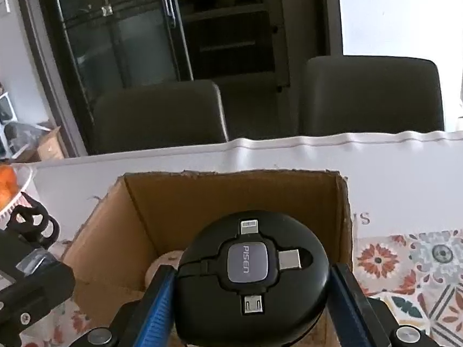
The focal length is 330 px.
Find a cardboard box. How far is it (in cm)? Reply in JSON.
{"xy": [152, 214], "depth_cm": 36.8}
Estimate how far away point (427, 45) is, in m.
1.256
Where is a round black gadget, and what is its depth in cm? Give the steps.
Position in the image: (251, 282)
Edge pixels: (174, 284), (327, 284)
Size in pixels = 327 − 174 = 153 px
True size ≈ 5.0 cm
Distance from the camera = focal length × true size ÷ size in pixels = 330 × 5.0 ÷ 153 = 10.8 cm
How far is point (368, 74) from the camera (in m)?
0.775
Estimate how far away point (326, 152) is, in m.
0.619
